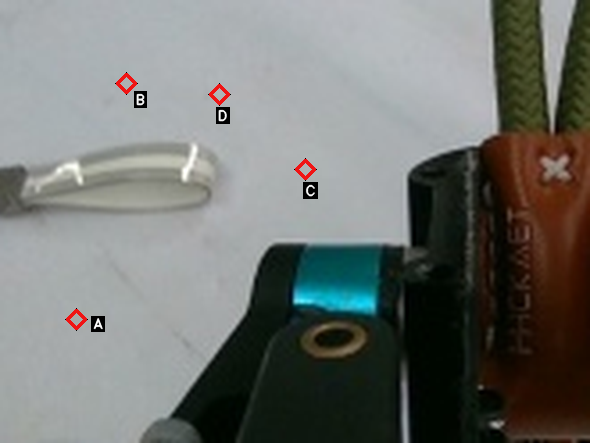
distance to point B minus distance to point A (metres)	0.07
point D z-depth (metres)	0.35
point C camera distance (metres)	0.32
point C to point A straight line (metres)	0.10
